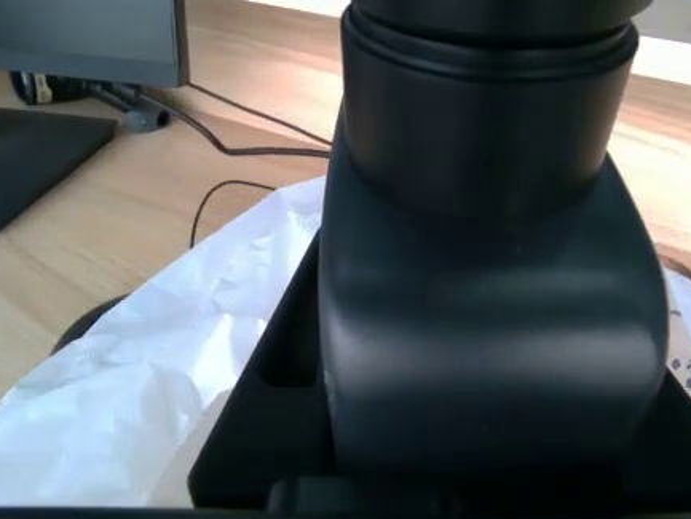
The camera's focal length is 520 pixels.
From where the picture was taken, pixel column 34, row 195 is about forty-six centimetres away.
The distance between the lens and pixel column 128, row 334 is seventeen centimetres.
Comparing pixel column 235, row 150 with pixel column 8, row 206, the nearer to the camera is pixel column 8, row 206.
Pixel column 10, row 224 sits forty-five centimetres from the camera.
Going straight from pixel column 8, row 206 to pixel column 128, row 334 covers thirty-five centimetres.
The 3D distance between pixel column 10, row 224 and pixel column 16, row 170 comes to seven centimetres.
